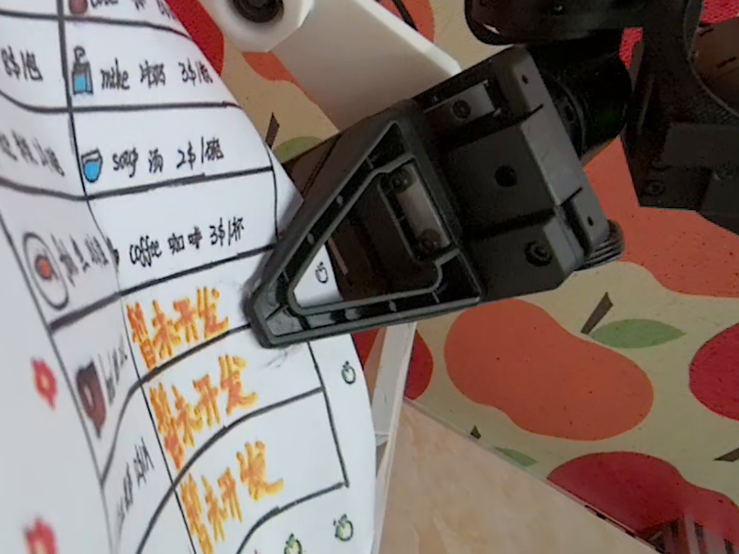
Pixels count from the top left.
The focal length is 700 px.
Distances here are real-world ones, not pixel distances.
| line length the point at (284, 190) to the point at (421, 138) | 1.8 in |
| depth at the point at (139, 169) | 6.5 in |
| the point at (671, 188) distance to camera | 11.6 in |
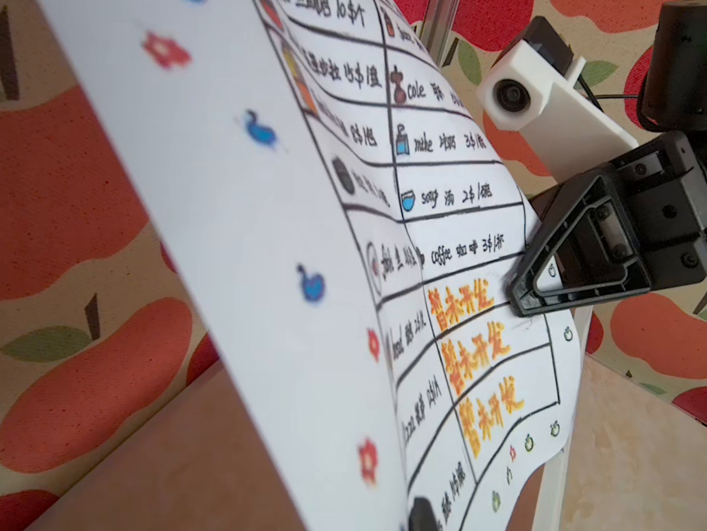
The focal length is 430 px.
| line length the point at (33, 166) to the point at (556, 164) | 12.8 in |
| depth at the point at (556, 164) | 9.1 in |
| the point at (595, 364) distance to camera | 26.3 in |
